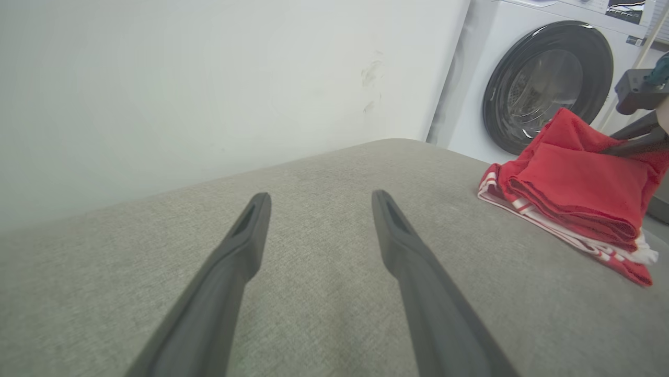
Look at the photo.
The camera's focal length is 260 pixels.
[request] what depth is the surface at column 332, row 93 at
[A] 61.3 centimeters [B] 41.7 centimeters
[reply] A
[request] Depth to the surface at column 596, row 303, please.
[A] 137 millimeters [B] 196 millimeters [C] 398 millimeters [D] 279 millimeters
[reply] B
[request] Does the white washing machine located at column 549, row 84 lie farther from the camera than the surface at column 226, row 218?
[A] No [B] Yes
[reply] B
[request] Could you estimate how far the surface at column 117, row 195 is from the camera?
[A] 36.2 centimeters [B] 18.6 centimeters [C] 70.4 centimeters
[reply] A
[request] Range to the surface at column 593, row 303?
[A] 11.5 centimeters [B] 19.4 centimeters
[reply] B
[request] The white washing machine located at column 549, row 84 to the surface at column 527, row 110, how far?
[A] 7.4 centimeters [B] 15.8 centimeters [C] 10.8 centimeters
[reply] C
